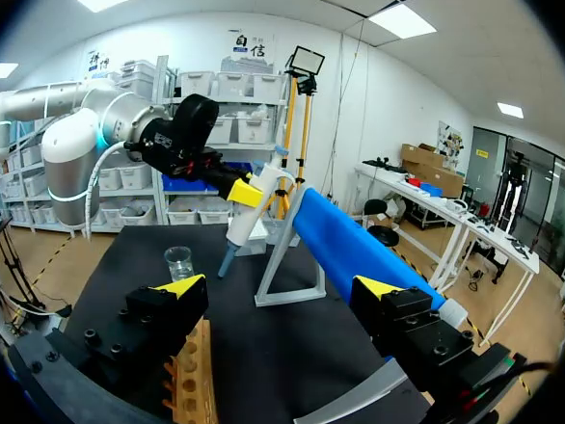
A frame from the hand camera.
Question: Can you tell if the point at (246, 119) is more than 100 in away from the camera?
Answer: no

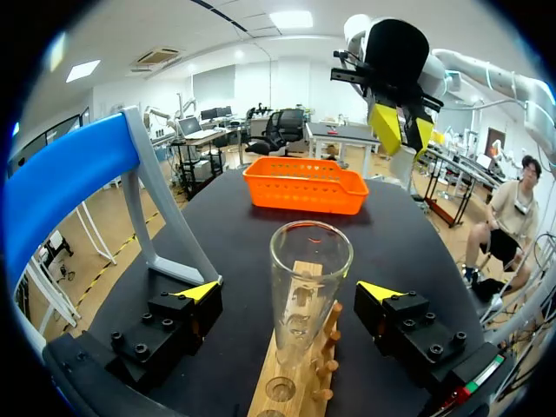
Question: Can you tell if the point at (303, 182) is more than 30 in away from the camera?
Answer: no

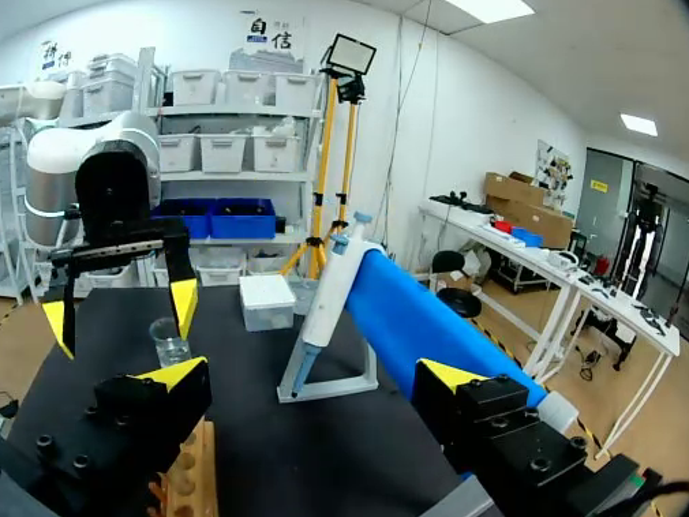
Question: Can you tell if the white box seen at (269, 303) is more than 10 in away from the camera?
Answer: yes

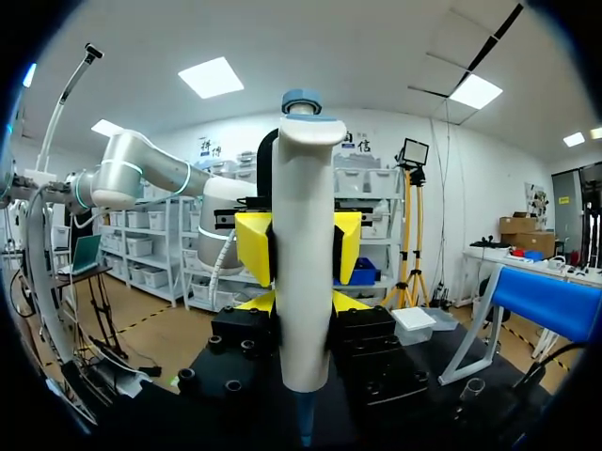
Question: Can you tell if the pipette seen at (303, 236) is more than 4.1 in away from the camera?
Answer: no

